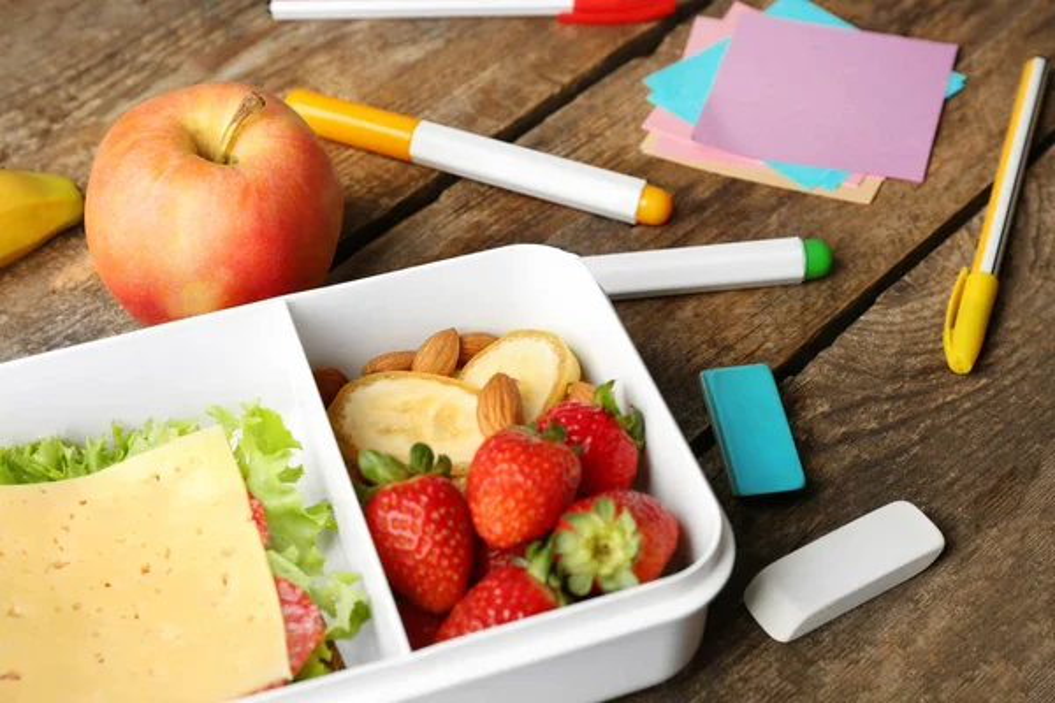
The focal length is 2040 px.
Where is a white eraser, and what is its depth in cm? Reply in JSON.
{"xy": [843, 570], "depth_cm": 54.1}
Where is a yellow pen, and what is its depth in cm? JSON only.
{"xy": [992, 229], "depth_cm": 63.8}
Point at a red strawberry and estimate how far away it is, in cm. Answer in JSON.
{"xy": [419, 528], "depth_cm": 50.4}
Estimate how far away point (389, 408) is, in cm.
55.7
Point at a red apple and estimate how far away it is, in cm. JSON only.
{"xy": [210, 202], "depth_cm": 57.4}
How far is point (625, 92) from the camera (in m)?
0.702
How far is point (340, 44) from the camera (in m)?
0.714
